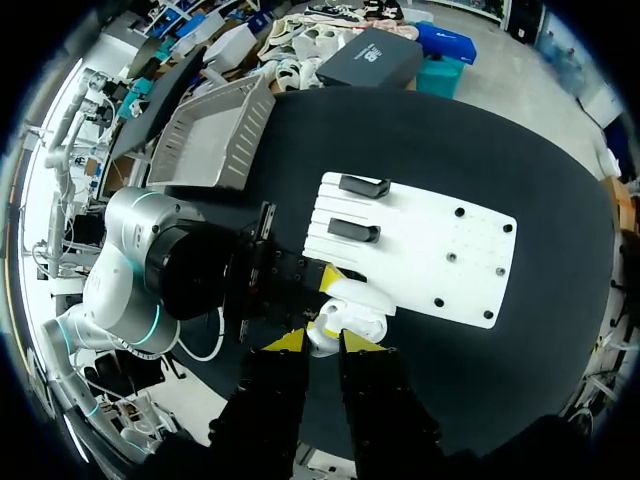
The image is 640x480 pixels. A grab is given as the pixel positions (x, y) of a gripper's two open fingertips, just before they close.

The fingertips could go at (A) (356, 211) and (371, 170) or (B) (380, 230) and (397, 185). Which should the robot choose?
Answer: A

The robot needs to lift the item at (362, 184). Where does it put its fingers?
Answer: [[362, 204], [369, 176]]

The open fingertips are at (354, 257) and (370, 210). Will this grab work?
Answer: Yes

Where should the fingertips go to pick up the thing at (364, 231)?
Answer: [[352, 248], [360, 217]]

